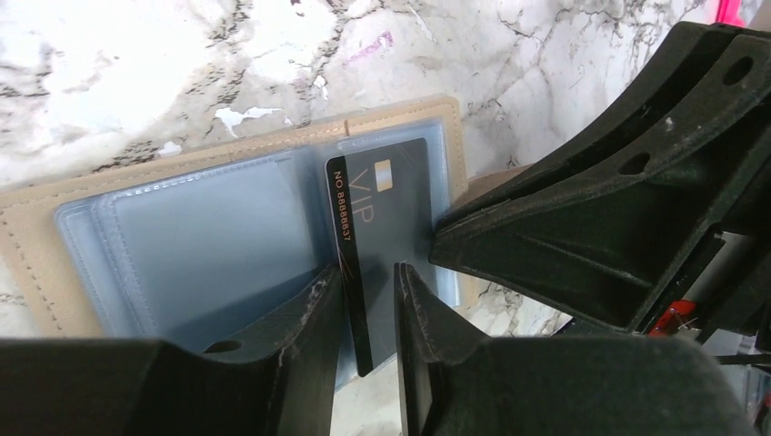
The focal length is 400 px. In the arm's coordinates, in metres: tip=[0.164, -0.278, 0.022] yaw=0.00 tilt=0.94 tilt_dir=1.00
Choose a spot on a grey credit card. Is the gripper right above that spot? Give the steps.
Grey credit card: pixel (375, 177)
Going straight down, the gripper lands at: (367, 271)
Offset right in the image ≈ 0.003 m
Offset up in the image ≈ 0.036 m
Image right, in the arm's axes = (cos(yaw), sin(yaw)) = (cos(0.00), sin(0.00)) = (1.000, 0.000)
Image up, in the arm's axes = (-sin(yaw), cos(yaw)) = (0.000, 1.000)
Move = offset right × image right + offset up × image up = 0.003 × (1.000, 0.000) + 0.036 × (0.000, 1.000) = (0.003, 0.036) m
New position = tip + move = (0.164, -0.278) + (0.003, 0.036) = (0.167, -0.242) m
Length of the move = √(0.003² + 0.036²) = 0.036 m
Lined up (within 0.02 m)? 0.036 ≥ 0.02, so no
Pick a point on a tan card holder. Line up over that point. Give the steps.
Tan card holder: pixel (33, 250)
Going straight down, the gripper lands at: (367, 271)
Offset right in the image ≈ -0.096 m
Offset up in the image ≈ 0.017 m
Image right, in the arm's axes = (cos(yaw), sin(yaw)) = (cos(0.00), sin(0.00)) = (1.000, 0.000)
Image up, in the arm's axes = (-sin(yaw), cos(yaw)) = (0.000, 1.000)
Move = offset right × image right + offset up × image up = -0.096 × (1.000, 0.000) + 0.017 × (0.000, 1.000) = (-0.096, 0.017) m
New position = tip + move = (0.164, -0.278) + (-0.096, 0.017) = (0.068, -0.261) m
Length of the move = √((-0.096)² + 0.017²) = 0.097 m
Already lined up (within 0.02 m)? 0.097 ≥ 0.02, so no
